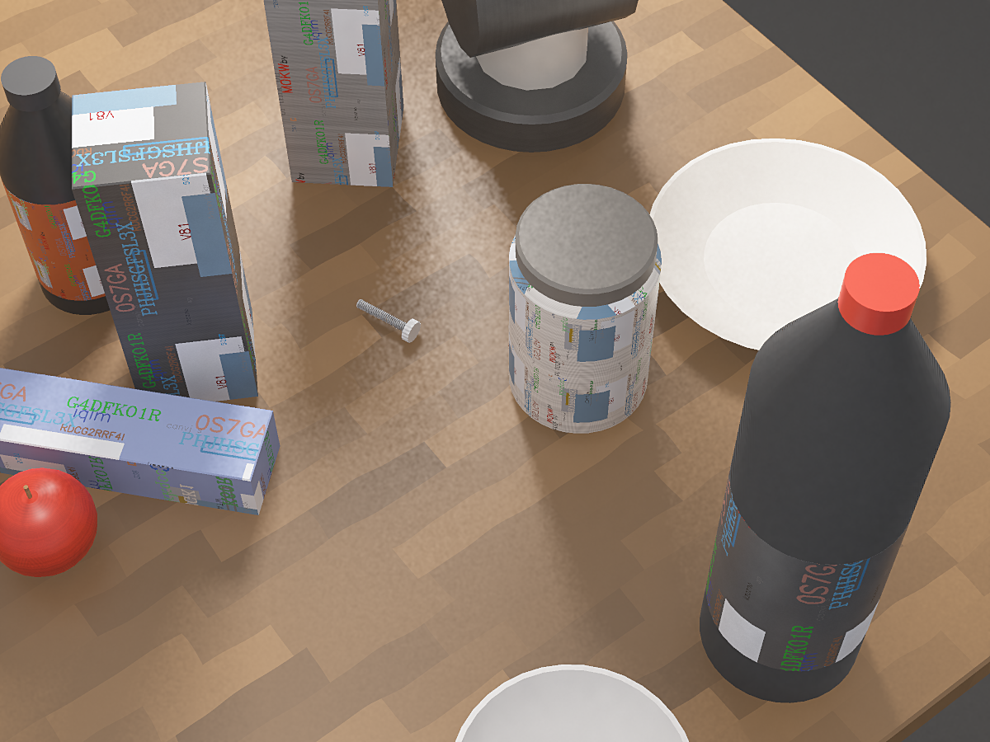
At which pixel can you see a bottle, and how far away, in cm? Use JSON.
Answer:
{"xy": [46, 185], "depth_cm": 96.3}

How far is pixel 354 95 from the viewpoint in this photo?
1052 mm

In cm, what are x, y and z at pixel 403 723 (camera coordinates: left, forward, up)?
(4.9, 90.6, -18.8)

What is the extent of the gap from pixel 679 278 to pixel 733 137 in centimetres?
14.1

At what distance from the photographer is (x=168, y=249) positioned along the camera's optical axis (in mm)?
904

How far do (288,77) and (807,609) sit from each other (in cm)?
46.2

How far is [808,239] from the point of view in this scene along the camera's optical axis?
1090 millimetres

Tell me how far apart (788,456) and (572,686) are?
221 mm

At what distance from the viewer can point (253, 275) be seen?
3.544ft

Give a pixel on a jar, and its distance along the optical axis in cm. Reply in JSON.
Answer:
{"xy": [582, 307], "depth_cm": 91.0}

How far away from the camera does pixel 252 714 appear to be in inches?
35.81

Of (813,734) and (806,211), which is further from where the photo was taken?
(806,211)

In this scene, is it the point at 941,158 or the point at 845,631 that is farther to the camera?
the point at 941,158

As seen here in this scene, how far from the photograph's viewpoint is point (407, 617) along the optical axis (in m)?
0.942

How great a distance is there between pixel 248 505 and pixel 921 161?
1.417m

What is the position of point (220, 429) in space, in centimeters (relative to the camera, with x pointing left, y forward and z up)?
(15.6, 96.7, -3.3)

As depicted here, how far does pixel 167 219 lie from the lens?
885mm

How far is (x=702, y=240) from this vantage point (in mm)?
1088

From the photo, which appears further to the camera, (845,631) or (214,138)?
(214,138)
